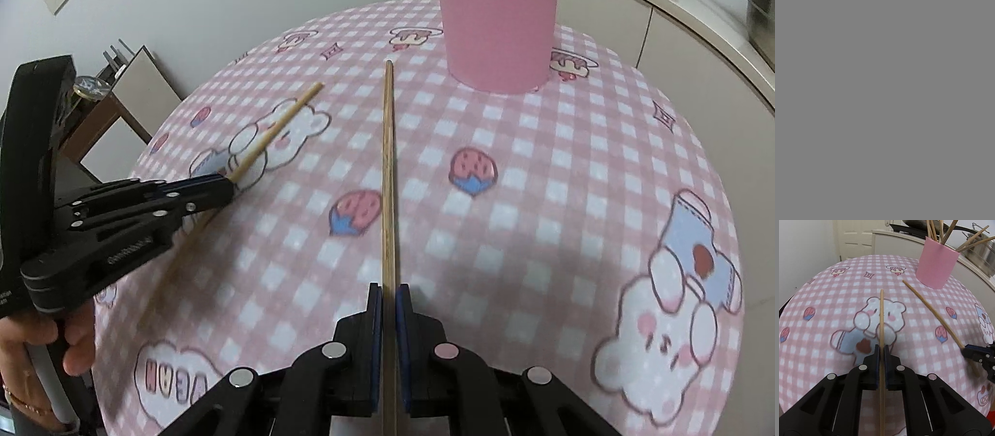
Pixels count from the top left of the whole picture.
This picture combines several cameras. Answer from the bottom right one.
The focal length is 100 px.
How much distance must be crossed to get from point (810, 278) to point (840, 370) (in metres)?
1.58

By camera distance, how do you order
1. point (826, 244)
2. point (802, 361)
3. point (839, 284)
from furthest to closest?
point (826, 244)
point (839, 284)
point (802, 361)

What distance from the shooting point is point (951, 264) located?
15.1cm

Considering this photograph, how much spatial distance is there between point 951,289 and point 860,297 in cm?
24.1

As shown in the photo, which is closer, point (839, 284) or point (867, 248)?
point (839, 284)

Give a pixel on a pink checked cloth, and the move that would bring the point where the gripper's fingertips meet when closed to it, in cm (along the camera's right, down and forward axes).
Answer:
[831,306], offset (-8.8, -6.4, 2.3)

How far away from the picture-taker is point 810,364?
10.4 centimetres

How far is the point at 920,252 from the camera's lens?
1.189ft

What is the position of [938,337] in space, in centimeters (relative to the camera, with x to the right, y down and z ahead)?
(8.3, 1.6, 14.9)

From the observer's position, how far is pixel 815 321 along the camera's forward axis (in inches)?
5.37

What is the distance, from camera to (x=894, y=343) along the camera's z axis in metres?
0.14

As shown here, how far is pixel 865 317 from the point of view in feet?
0.50

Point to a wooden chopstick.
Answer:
[881,320]

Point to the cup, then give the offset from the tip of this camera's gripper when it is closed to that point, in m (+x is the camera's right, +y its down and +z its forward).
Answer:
(936, 264), offset (0.111, -0.155, 0.033)

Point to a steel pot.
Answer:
(987, 255)

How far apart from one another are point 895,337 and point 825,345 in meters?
0.10

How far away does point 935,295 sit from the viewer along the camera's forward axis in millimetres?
201

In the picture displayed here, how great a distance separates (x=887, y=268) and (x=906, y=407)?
27.5cm

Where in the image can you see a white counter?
[984,274]

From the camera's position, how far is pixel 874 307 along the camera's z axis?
0.16 metres

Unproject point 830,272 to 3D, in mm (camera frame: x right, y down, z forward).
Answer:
(-148, -143, 209)

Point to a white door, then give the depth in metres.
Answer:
[856,240], 0.863 metres

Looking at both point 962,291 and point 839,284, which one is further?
point 962,291
